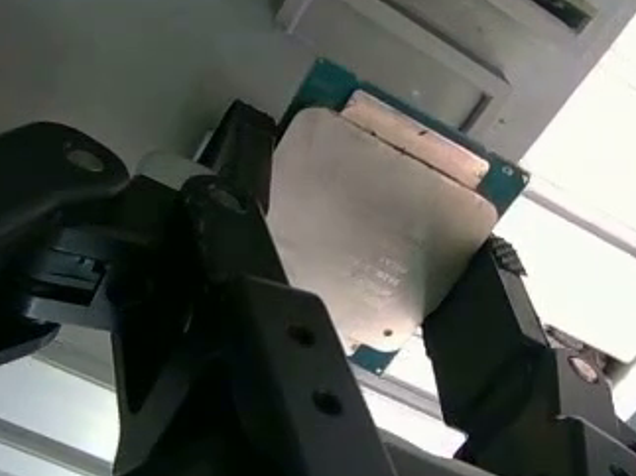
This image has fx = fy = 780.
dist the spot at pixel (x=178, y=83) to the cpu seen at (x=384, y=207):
3.1 inches
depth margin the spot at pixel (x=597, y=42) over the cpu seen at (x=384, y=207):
2.0 inches
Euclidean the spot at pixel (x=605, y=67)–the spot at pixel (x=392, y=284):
3.7 inches
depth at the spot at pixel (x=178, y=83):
7.8 inches
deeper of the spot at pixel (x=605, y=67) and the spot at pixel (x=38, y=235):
the spot at pixel (x=605, y=67)
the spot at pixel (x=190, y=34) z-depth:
7.6 inches
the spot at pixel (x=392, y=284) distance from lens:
5.9 inches
